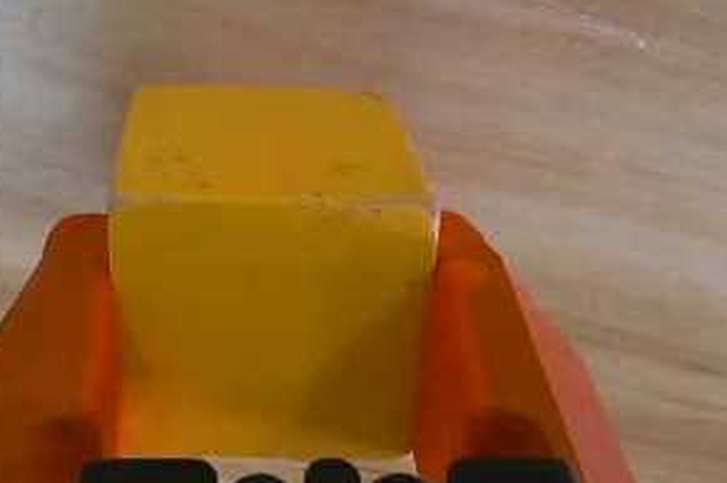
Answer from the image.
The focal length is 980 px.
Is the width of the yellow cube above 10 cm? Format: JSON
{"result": false}
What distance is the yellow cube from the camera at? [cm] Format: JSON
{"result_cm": 11.9}
